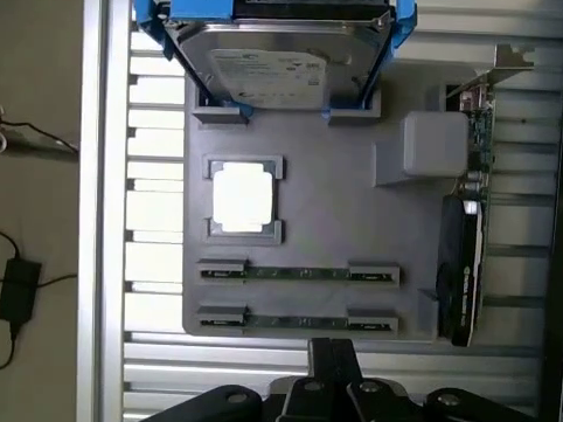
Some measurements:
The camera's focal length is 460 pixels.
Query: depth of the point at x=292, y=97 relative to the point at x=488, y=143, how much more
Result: 4.2 cm
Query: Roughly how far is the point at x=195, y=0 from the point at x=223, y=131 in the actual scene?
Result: 15.6 cm
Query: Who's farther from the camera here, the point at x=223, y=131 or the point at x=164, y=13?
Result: the point at x=223, y=131
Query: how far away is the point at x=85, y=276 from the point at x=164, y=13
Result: 23.4 cm
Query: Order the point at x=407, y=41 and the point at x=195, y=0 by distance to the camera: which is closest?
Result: the point at x=195, y=0
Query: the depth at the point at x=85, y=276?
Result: 36.0 cm
